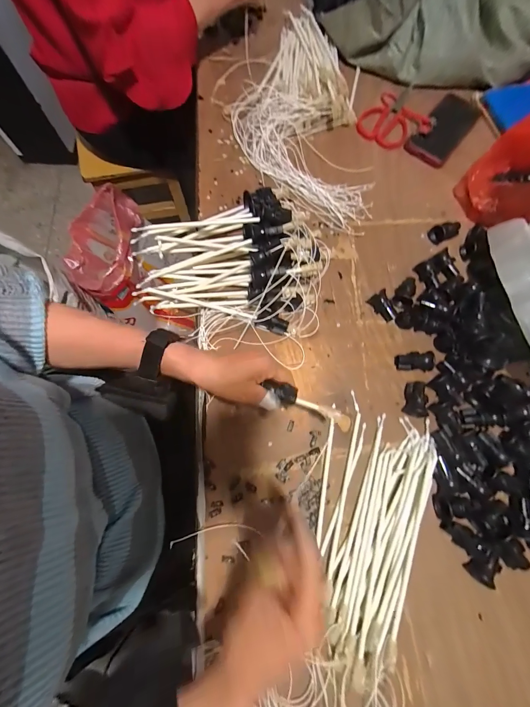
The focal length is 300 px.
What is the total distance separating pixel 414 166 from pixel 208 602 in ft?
2.36

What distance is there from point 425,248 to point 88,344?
51.0 cm

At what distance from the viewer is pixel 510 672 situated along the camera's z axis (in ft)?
1.09

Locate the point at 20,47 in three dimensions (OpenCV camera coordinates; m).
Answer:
(-0.735, -0.920, 0.888)

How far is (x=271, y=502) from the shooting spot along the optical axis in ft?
1.20

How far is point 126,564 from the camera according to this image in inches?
12.57

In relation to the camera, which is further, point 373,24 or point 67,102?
point 67,102

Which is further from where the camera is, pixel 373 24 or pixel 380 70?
pixel 380 70

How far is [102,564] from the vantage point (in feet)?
1.01

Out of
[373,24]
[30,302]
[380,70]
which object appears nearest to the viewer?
[30,302]

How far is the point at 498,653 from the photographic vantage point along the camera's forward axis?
0.34m

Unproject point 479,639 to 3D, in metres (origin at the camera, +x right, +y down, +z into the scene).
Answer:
(0.250, 0.333, 0.343)

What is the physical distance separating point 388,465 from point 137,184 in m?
0.87

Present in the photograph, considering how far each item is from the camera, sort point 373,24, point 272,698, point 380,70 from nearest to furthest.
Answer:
point 272,698, point 373,24, point 380,70

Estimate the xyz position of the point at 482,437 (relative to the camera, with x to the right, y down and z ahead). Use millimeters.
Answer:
(288, 111, 391)

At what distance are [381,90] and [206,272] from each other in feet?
1.77

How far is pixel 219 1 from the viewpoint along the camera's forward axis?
0.51m

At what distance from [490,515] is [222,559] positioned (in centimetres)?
32.6

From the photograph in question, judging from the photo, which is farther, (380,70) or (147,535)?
(380,70)

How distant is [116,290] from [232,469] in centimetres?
52.8

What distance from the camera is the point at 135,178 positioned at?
0.76 meters

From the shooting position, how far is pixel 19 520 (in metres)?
0.19

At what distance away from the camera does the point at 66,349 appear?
0.986 feet
